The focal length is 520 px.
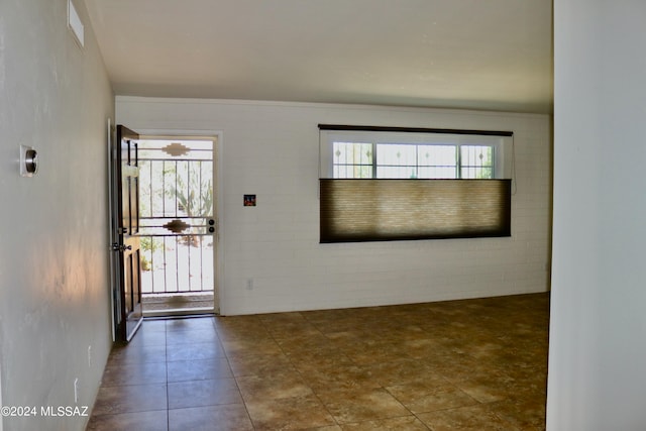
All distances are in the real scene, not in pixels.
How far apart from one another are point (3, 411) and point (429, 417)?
2.50 metres

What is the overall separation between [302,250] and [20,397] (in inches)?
184

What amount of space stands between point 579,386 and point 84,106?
3105 mm

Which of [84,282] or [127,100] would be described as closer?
[84,282]

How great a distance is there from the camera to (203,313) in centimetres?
614

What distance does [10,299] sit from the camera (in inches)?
61.9

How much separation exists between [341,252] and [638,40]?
5009 mm

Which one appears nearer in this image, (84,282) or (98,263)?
(84,282)

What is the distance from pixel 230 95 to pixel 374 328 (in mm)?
2938

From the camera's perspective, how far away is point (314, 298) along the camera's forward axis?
6328 millimetres

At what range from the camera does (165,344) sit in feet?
16.1

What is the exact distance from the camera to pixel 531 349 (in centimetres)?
469

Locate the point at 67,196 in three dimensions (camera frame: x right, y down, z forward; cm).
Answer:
(-128, -10, 262)

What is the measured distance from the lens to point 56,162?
2.35 metres

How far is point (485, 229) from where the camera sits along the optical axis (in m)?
7.03

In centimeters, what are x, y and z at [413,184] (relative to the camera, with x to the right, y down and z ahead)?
(115, -40, 666)

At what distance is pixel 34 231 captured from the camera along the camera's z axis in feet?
6.30

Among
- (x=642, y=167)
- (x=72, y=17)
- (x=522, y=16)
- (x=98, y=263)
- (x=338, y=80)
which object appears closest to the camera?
(x=642, y=167)

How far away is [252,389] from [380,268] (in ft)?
10.2

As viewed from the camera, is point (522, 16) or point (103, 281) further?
point (103, 281)

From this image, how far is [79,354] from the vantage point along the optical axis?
9.46 ft

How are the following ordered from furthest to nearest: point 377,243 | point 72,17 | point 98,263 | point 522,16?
1. point 377,243
2. point 98,263
3. point 522,16
4. point 72,17

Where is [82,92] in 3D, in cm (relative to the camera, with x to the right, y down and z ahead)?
(-148, -76, 322)
